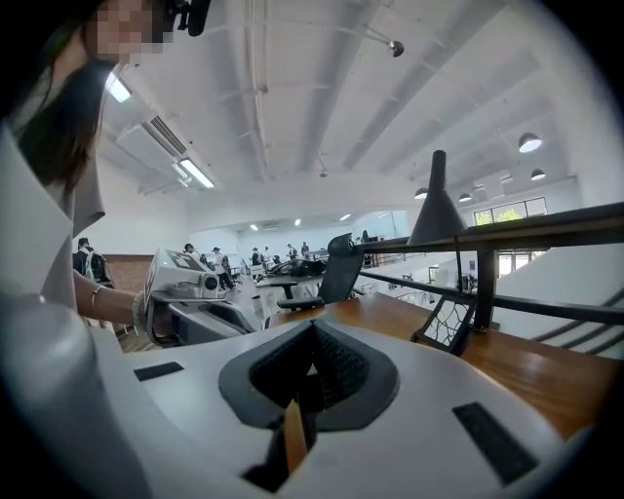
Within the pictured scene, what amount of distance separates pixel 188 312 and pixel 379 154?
4861 mm

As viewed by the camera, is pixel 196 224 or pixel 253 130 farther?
pixel 196 224

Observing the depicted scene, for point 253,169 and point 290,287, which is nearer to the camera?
point 290,287

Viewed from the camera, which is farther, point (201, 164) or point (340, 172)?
point (340, 172)

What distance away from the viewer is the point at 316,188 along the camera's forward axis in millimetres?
4141

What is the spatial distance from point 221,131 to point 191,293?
337.1cm

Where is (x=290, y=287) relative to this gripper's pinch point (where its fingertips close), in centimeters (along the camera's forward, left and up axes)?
(115.8, 20.1, -28.6)

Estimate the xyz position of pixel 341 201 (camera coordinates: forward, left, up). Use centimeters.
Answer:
(425.0, -83.6, 143.9)

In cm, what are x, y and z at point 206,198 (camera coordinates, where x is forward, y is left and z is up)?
(361.9, 312.4, 148.7)

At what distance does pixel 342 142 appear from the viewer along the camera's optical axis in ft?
10.590

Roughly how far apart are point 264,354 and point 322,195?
441.9 centimetres

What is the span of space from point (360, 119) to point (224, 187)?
3.909m

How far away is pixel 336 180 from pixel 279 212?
2.001 meters

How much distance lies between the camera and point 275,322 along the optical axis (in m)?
0.595

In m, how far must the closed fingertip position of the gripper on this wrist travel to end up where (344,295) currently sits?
0.916

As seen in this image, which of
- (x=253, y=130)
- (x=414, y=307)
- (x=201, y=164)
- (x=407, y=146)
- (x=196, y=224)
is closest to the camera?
(x=414, y=307)

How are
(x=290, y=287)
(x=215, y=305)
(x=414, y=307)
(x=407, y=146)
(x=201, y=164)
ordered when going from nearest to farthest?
1. (x=215, y=305)
2. (x=414, y=307)
3. (x=290, y=287)
4. (x=201, y=164)
5. (x=407, y=146)

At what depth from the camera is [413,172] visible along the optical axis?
13.313 feet

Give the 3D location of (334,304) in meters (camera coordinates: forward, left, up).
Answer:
(0.728, -0.109, -0.284)

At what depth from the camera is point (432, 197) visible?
294 mm

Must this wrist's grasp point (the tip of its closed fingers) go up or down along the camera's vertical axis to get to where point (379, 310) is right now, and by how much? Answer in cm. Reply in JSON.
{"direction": "down", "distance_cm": 20.4}

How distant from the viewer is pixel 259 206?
3.874 meters

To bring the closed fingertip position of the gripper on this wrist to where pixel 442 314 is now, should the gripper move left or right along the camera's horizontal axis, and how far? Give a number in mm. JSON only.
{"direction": "right", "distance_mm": 361}

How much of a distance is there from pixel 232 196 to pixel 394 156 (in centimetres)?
481.1

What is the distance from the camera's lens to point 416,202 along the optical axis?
4.481m

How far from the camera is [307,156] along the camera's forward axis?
11.753 ft

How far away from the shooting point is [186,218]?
354.9 cm
